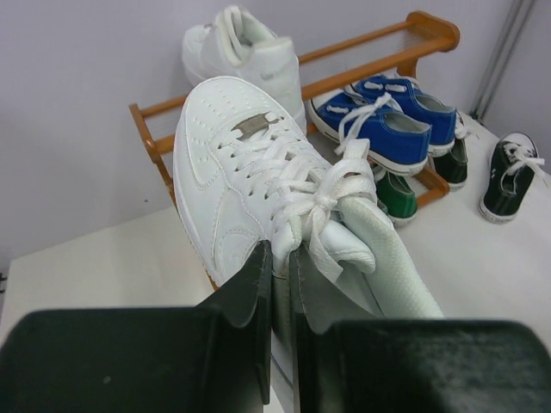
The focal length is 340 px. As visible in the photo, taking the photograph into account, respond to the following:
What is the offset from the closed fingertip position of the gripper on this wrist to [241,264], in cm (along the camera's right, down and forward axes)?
(-1.9, 0.8, 0.8)

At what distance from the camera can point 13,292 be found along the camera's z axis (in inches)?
24.80

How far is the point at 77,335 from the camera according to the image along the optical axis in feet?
0.107

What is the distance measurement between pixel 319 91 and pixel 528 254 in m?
0.470

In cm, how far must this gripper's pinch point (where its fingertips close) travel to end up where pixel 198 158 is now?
9.4

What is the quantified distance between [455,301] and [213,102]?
50.9 centimetres

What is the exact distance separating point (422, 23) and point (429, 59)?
191 millimetres

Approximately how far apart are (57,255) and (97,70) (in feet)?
1.303

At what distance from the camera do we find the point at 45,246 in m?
0.684

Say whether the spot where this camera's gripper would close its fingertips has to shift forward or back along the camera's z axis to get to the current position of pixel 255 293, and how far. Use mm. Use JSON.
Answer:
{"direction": "back", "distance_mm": 61}

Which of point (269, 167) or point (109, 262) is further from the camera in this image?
point (109, 262)

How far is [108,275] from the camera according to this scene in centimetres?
63.6

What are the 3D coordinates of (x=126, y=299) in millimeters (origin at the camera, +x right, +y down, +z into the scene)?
(-276, 166, 600)

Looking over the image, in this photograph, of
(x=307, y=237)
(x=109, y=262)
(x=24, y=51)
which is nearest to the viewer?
(x=307, y=237)

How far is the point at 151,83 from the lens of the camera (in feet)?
1.779

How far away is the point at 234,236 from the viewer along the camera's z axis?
167mm

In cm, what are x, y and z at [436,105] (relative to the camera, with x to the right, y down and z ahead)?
(25.0, -16.2, 53.1)

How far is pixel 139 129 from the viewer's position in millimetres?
411

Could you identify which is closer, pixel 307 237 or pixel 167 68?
pixel 307 237

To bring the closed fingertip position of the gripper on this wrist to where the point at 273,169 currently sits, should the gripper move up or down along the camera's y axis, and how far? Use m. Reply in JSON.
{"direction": "up", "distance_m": 0.037}

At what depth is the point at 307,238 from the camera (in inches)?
5.09

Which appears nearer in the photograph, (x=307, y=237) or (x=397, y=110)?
(x=307, y=237)

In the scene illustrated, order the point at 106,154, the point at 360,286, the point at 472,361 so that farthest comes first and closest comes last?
the point at 106,154 > the point at 360,286 > the point at 472,361

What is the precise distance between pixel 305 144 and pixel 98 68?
1.502 ft

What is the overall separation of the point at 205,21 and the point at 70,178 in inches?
14.38

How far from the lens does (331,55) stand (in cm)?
53.5

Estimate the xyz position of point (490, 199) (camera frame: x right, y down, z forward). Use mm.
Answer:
(393, -15, 623)
